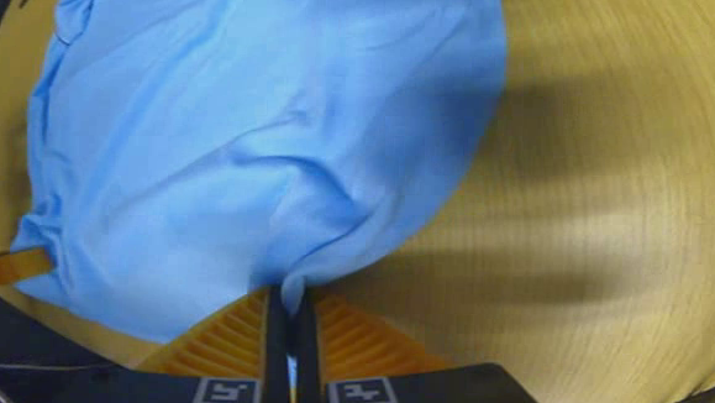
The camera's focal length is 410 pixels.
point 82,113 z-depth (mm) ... 268
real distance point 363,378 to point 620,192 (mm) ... 137
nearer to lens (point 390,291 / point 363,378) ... point 363,378
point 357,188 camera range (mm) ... 180
